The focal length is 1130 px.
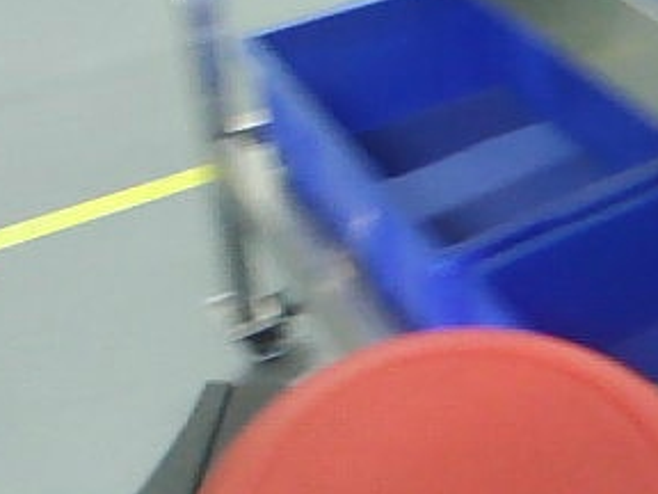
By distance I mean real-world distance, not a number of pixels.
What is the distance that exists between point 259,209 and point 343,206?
0.192 meters

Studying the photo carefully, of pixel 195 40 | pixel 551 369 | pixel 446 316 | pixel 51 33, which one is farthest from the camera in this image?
pixel 51 33

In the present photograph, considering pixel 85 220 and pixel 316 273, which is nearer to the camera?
pixel 316 273

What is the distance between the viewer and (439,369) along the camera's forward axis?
0.101 m

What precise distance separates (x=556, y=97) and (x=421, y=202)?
231mm

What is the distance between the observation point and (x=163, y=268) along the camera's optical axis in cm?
188.9

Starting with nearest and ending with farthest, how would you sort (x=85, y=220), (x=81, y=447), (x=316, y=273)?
(x=316, y=273) < (x=81, y=447) < (x=85, y=220)

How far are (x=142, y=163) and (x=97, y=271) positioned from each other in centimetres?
31.8

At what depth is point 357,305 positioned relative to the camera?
1.146 m

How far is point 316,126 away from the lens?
3.721 ft

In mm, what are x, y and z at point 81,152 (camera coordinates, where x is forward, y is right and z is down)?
(2200, -459, -180)

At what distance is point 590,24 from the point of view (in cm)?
55.1

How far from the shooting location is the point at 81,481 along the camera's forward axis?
154.4 centimetres

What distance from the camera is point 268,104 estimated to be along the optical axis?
1.264 meters

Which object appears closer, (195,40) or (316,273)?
(316,273)

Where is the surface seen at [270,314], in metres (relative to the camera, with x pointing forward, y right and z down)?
(1.625, -0.080, 0.094)

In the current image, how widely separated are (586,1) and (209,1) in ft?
2.659

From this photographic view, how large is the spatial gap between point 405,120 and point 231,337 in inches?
16.14

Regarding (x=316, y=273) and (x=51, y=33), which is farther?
(x=51, y=33)

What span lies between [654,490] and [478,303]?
827 millimetres

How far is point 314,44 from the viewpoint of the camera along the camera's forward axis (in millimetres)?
1318

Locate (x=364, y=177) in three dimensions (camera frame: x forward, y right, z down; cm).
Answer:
(104.8, 3.2, -6.4)

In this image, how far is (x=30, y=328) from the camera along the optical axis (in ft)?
5.913
